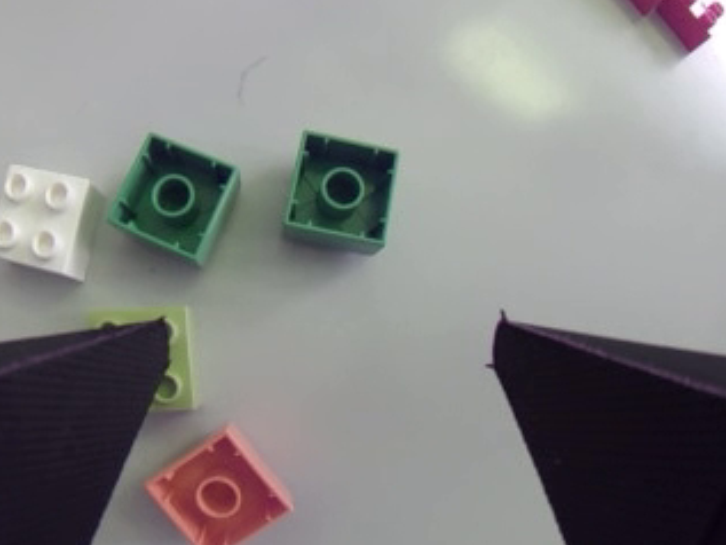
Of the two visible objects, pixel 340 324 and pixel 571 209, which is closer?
pixel 340 324

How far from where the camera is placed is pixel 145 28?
0.175 m

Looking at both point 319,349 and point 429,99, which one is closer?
point 319,349

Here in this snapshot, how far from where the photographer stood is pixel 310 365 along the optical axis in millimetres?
170

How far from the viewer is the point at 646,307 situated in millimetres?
196

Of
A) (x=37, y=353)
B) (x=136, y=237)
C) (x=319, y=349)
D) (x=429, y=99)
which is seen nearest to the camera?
(x=37, y=353)

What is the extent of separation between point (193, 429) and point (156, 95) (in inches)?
4.69

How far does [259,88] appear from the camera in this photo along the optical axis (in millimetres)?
180

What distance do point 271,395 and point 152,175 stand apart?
3.23 inches

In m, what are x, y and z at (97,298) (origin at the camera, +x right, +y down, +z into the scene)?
(-0.089, 0.011, 0.159)

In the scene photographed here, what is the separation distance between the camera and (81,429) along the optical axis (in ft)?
0.251

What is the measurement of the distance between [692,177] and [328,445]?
7.93 inches

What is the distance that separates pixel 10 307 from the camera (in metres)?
0.152

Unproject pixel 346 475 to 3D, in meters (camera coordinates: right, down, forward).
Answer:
(-0.004, 0.069, 0.167)

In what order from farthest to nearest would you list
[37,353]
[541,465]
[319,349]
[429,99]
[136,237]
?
[429,99], [319,349], [136,237], [541,465], [37,353]

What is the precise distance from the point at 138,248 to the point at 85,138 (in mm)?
47

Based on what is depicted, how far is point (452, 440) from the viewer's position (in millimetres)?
175

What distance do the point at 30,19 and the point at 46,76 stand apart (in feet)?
0.108

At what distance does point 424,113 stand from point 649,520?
6.36 inches

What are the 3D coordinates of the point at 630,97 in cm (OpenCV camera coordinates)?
(12.7, -7.7, 21.1)

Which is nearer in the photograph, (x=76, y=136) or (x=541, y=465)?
(x=541, y=465)

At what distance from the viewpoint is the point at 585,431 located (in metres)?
0.081

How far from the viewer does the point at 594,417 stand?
0.079 meters
